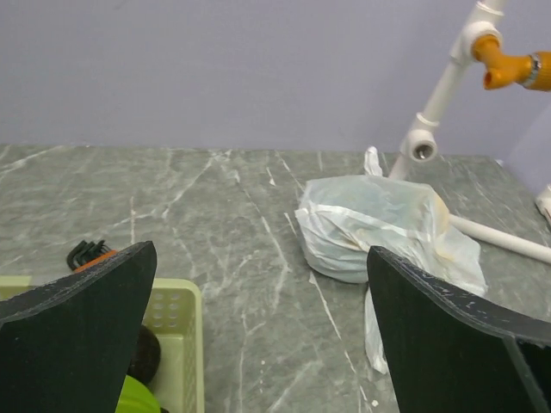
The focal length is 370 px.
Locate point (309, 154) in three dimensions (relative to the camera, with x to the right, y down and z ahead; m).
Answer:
(0.065, -0.099, 0.712)

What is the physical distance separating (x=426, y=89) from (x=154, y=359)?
25.54 inches

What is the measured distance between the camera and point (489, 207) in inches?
28.79

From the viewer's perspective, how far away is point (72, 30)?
464 mm

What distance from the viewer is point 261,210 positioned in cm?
56.7

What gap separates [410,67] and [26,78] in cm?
59.7

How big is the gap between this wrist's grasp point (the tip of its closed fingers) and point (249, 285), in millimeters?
328

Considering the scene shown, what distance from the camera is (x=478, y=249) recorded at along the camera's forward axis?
1.419 ft

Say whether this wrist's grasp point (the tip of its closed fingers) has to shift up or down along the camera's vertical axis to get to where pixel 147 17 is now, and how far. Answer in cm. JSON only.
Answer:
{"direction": "up", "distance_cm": 26.2}

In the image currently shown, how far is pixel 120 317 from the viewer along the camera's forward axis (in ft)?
0.38

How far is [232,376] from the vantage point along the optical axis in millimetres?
379

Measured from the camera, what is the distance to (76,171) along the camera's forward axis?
1.746 ft

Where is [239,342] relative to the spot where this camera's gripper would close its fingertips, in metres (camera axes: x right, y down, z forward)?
(-0.033, 0.132, 0.258)

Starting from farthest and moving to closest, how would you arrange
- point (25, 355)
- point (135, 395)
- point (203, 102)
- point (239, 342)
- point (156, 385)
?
point (203, 102) → point (239, 342) → point (156, 385) → point (135, 395) → point (25, 355)

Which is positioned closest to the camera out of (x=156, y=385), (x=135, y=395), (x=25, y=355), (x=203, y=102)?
(x=25, y=355)

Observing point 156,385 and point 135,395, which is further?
point 156,385

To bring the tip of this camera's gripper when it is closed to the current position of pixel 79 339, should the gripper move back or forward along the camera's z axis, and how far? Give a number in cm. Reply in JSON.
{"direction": "back", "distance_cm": 5.6}

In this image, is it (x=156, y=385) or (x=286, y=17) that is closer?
(x=156, y=385)

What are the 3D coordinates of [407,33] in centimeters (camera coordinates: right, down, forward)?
(21.6, -28.2, 60.4)

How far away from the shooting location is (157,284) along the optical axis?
1.119ft

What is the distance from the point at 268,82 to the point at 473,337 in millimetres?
572

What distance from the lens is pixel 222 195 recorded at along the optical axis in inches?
22.43

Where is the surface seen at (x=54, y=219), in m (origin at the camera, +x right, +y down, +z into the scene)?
(-0.277, 0.017, 0.463)

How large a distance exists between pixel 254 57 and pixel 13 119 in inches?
13.98

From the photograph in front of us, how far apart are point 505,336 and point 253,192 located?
0.54 m

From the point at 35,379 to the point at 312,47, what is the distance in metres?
0.58
